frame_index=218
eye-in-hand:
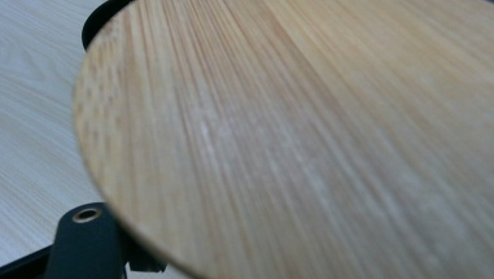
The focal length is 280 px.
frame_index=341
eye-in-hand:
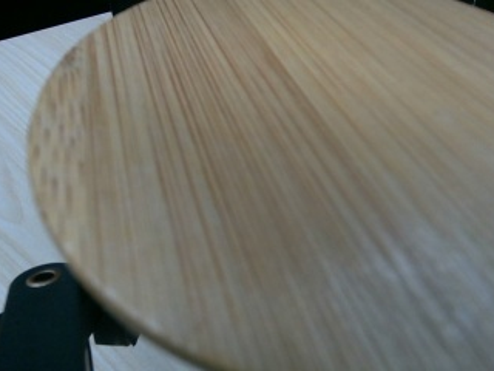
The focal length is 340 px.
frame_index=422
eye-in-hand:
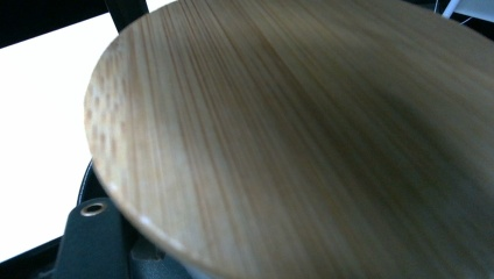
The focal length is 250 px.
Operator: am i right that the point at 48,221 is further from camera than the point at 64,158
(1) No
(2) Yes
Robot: (1)
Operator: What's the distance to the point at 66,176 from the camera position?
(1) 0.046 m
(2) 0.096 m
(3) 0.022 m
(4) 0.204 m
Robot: (4)
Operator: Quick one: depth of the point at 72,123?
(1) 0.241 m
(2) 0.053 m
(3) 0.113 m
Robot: (1)
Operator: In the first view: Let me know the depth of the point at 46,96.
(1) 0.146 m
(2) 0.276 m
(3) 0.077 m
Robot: (2)
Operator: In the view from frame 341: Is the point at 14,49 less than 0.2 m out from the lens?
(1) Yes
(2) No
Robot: (2)
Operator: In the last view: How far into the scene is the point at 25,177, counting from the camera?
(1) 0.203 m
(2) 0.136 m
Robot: (1)
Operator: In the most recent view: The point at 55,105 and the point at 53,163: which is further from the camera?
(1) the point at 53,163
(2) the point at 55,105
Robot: (2)
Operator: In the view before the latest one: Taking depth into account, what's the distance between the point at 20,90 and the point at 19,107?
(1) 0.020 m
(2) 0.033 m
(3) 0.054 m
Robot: (2)
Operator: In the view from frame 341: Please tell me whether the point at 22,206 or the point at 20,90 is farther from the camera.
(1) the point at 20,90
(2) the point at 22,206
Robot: (1)
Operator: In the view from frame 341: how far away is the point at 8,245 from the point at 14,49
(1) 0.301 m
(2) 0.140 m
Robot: (1)
